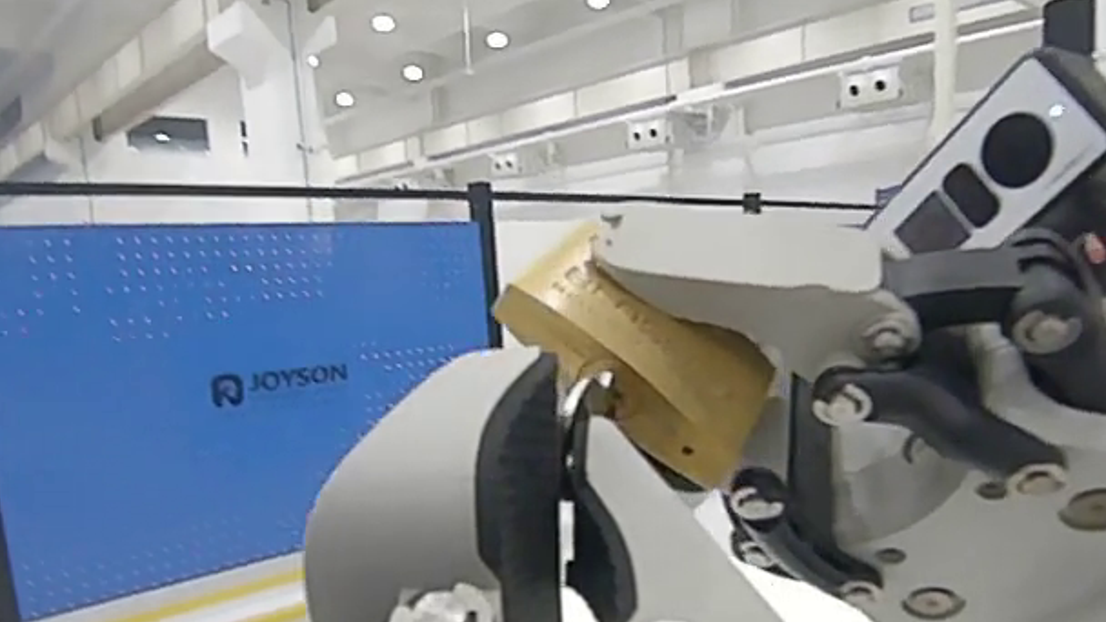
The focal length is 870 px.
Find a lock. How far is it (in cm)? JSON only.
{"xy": [659, 362], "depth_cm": 14.2}
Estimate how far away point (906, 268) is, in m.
0.145
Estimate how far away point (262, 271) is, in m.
2.240
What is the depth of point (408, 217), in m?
2.602
